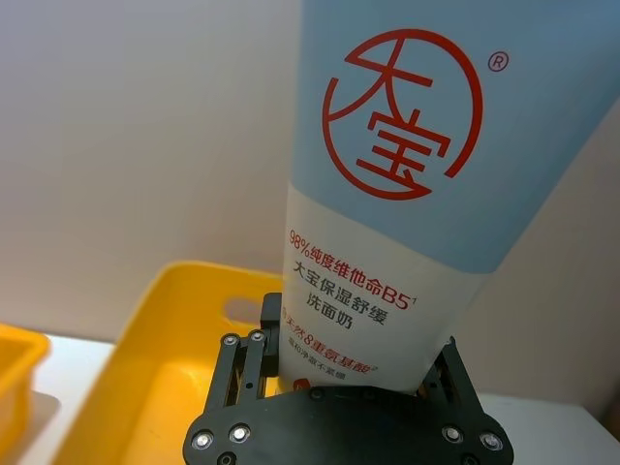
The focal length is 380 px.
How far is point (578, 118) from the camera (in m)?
0.069
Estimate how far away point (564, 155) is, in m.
0.074
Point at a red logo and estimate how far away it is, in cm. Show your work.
Position in the image: (397, 170)
Edge pixels: (403, 29), (403, 200)
Apparent span = 200 − 29 = 171 px
True span ≈ 3.4 cm
Distance from the camera = focal length × true span ÷ apparent span = 380 × 3.4 ÷ 171 = 7.6 cm
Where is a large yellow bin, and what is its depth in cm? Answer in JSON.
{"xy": [142, 404], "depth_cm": 33.6}
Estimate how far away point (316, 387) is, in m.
0.122
